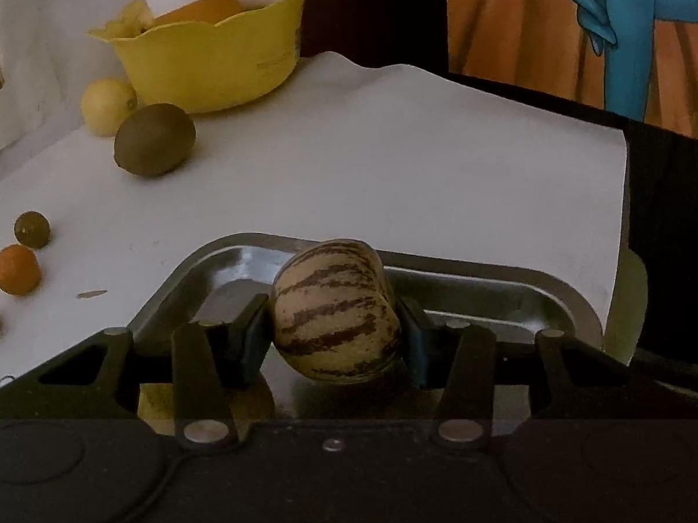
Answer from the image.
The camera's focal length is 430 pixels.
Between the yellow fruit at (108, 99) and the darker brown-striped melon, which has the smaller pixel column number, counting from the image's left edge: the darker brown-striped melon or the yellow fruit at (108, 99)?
The yellow fruit.
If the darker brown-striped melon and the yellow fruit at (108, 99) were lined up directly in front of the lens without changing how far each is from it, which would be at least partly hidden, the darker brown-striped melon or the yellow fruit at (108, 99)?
The yellow fruit.
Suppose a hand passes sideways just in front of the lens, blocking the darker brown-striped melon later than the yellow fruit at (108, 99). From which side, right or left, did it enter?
Left.
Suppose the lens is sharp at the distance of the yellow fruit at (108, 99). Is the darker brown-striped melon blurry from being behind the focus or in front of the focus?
In front of the focus.
